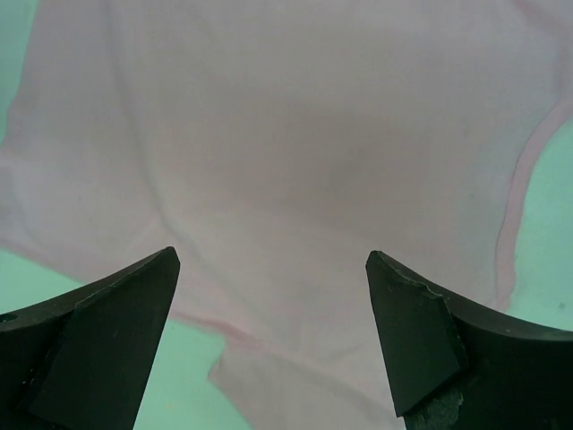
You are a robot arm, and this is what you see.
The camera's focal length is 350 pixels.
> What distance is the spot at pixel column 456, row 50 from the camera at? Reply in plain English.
The distance between the lens and the spot at pixel column 456, row 50 is 31.4 cm.
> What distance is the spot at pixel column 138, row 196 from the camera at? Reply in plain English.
The distance between the lens and the spot at pixel column 138, row 196 is 39.1 cm.
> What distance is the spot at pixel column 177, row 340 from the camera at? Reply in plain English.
The distance between the lens and the spot at pixel column 177, row 340 is 37.7 cm.
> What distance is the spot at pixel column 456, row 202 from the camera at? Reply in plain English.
The distance between the lens and the spot at pixel column 456, row 202 is 31.2 cm.
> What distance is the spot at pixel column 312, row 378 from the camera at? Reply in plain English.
The distance between the lens and the spot at pixel column 312, row 378 is 34.1 cm.
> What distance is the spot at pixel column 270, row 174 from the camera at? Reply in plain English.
The distance between the lens and the spot at pixel column 270, row 174 is 35.4 cm.
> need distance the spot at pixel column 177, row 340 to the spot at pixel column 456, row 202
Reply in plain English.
The estimated distance from the spot at pixel column 456, row 202 to the spot at pixel column 177, row 340 is 31.3 cm.
